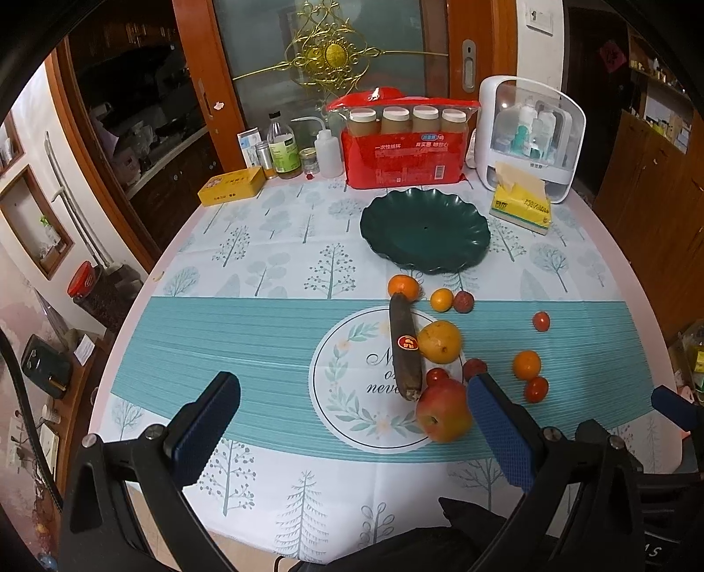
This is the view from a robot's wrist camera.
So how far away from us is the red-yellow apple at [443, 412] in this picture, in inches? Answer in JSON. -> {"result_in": 9.6}
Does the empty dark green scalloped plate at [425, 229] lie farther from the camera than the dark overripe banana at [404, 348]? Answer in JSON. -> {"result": true}
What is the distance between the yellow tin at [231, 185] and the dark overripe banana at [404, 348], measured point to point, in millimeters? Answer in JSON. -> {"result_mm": 613}
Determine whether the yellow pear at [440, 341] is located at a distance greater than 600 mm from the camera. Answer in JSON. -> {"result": false}
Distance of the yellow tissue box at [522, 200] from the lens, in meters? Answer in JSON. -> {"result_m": 0.446}
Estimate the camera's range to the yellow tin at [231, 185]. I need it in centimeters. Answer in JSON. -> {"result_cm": 63.0}
